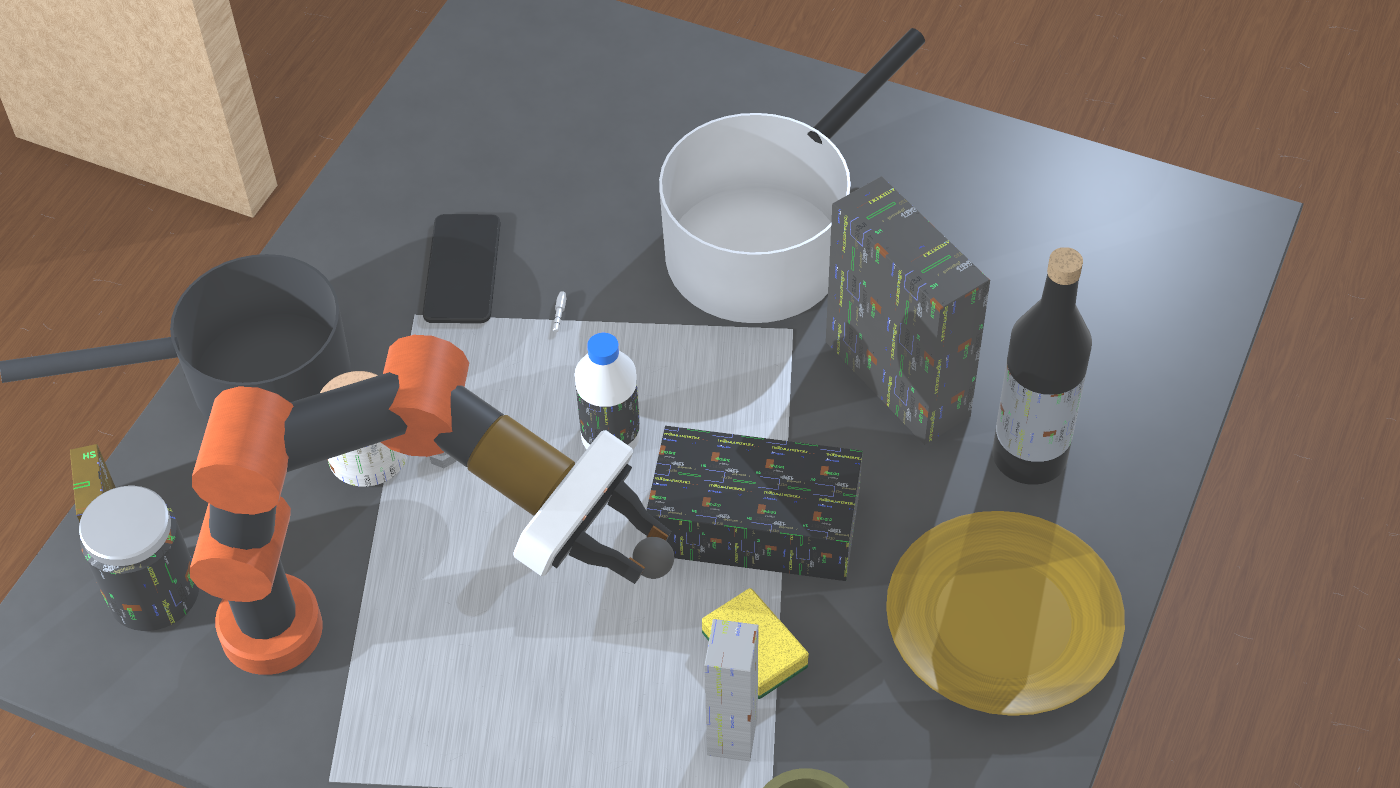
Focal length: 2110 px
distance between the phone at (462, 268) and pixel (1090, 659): 0.79 meters
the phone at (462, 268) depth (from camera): 2.28 meters
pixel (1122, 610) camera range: 2.00 meters
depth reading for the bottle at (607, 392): 2.05 meters
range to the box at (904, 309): 2.03 meters
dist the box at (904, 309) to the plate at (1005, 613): 0.31 meters
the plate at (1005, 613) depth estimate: 2.02 meters
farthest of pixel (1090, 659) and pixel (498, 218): Pixel (498, 218)
